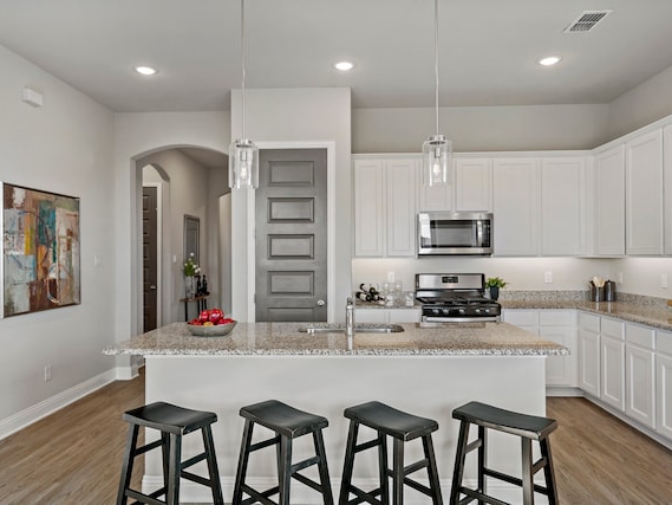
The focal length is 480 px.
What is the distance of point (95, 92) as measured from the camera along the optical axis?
15.0ft

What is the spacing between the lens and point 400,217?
4.81 metres

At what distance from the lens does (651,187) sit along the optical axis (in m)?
3.79

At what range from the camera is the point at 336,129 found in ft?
14.7

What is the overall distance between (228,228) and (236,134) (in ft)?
15.3

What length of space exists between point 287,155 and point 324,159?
35cm

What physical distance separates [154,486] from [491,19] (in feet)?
11.7

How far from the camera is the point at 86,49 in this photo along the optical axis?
3.63 metres

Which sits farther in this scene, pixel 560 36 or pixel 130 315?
pixel 130 315

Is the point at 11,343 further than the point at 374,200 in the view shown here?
No

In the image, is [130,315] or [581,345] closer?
[581,345]

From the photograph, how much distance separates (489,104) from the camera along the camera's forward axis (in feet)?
16.6

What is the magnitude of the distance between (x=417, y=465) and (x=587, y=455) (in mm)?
1790

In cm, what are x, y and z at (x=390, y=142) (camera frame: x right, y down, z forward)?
(59, -119, 517)

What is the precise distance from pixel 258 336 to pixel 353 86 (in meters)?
2.73

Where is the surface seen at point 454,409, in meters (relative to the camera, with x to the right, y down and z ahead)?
(0.62, 0.82, 2.48)

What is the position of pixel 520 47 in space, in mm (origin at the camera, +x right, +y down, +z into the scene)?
(1406, -1559, 3629)

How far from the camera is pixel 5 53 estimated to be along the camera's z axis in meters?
3.61

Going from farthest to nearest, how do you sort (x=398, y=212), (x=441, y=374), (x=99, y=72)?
(x=398, y=212) → (x=99, y=72) → (x=441, y=374)

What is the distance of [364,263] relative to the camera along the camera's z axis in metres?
5.09

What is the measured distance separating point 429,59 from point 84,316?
3957 millimetres

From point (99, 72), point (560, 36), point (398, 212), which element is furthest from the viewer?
point (398, 212)

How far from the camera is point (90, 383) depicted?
473cm
